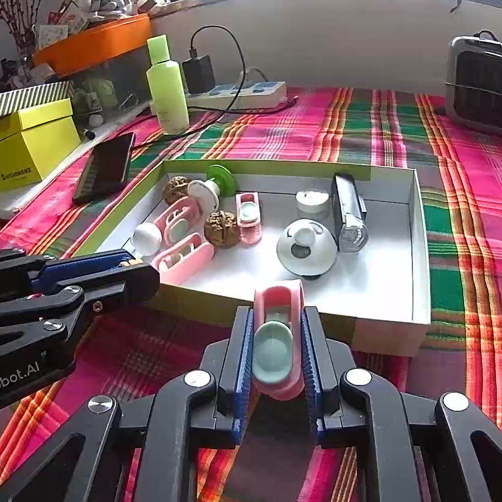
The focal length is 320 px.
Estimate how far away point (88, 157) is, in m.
0.452
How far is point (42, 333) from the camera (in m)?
0.078
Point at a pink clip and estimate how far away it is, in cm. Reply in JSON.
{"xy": [175, 264], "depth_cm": 21.3}
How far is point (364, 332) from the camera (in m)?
0.153
